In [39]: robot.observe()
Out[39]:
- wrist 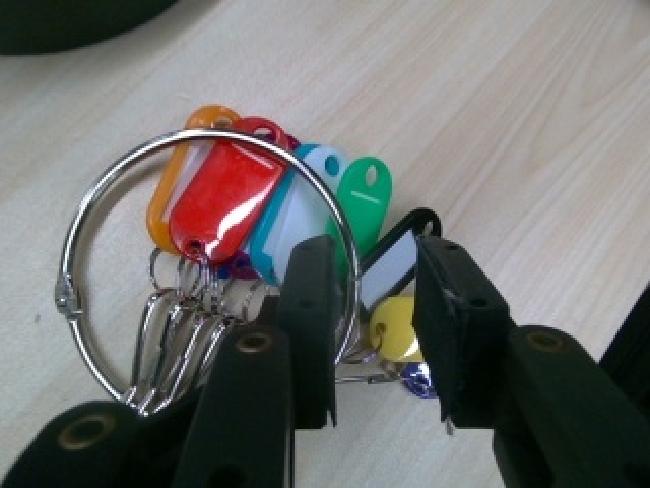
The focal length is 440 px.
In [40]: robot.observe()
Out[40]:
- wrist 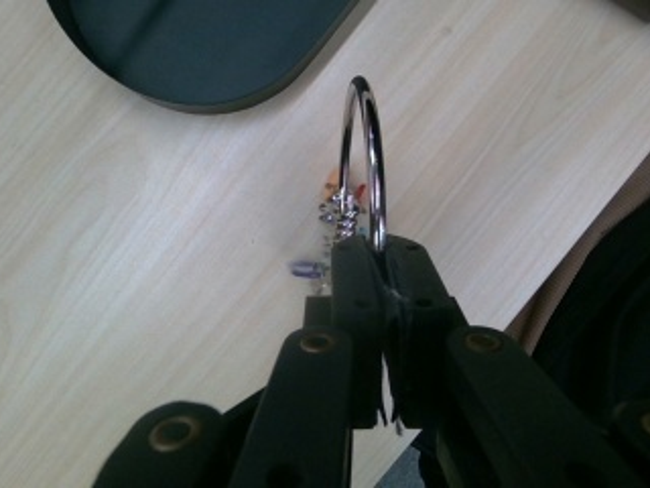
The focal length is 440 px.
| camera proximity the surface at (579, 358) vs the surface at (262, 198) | surface at (262, 198) |
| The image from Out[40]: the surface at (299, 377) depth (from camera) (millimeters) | 64 |
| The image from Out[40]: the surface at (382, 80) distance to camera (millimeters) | 263 |
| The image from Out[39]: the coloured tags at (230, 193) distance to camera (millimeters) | 127 |
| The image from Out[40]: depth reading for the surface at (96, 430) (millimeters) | 271 |
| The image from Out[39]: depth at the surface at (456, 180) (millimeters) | 161 |
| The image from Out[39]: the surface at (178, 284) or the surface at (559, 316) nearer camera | surface at (178, 284) |
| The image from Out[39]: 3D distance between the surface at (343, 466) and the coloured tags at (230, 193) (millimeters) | 95 |
